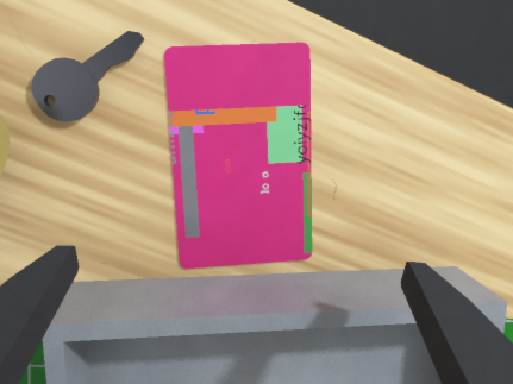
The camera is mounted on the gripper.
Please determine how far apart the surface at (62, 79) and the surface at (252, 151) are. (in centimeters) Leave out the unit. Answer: 7.3
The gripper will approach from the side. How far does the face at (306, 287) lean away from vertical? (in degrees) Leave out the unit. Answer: 0
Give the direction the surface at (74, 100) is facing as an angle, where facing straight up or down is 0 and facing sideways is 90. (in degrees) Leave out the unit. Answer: 0
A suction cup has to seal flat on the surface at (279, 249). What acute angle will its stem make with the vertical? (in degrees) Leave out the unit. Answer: 0
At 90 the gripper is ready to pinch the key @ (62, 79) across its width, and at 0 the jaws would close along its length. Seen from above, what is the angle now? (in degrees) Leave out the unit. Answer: 46
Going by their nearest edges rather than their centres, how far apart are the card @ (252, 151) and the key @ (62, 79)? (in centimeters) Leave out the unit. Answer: 0.8
